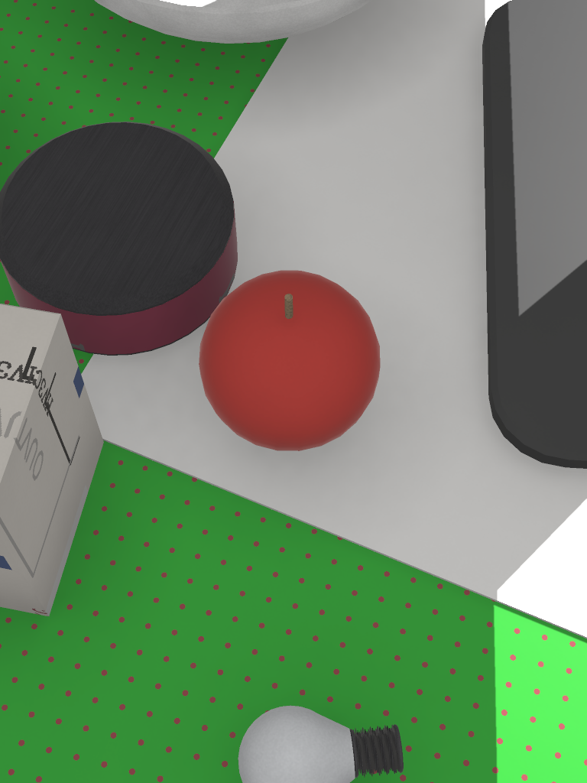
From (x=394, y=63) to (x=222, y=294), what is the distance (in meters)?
0.140

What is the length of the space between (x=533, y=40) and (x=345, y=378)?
201mm

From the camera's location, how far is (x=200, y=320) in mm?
410

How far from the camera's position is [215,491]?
0.388m

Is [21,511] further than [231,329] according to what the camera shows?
No

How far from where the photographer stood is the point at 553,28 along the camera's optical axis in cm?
47.6

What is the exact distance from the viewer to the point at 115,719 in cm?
35.1

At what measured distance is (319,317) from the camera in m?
0.356

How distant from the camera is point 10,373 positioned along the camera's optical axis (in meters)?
0.314

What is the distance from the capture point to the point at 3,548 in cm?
31.5

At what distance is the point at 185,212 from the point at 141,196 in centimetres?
1.7

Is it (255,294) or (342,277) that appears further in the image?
(342,277)

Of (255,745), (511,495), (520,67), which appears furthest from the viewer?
(520,67)

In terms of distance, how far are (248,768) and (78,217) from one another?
0.636ft

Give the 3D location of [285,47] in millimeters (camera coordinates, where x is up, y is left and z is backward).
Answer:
(146, 3, -486)

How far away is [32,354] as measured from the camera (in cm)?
31.7

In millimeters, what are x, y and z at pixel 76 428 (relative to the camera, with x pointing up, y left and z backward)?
(-12, 68, -360)

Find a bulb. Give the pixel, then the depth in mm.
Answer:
(314, 749), 318 mm
